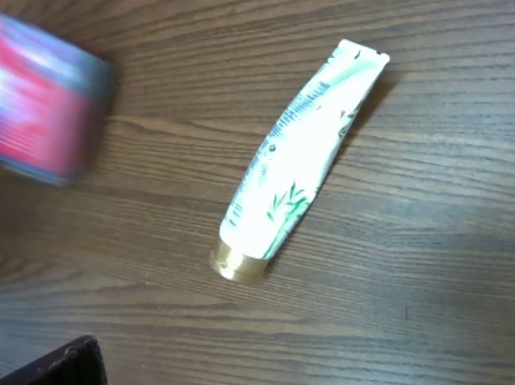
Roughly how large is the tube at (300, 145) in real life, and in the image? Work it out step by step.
Physical size ≈ 20.8 cm
Opposite edges: (229, 278), (356, 43)
Apparent size = √((356 − 229)² + (278 − 43)²) = 267 px
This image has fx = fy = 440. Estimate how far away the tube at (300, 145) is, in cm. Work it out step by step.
Depth = focal length × physical size / apparent size = 440 × 20.8 / 267 = 34.3 cm
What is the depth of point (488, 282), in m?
0.330
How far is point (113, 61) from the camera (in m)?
0.440
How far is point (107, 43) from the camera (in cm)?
44.3
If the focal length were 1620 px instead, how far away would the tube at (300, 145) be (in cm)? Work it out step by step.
Depth = focal length × physical size / apparent size = 1620 × 20.8 / 267 = 126.2 cm
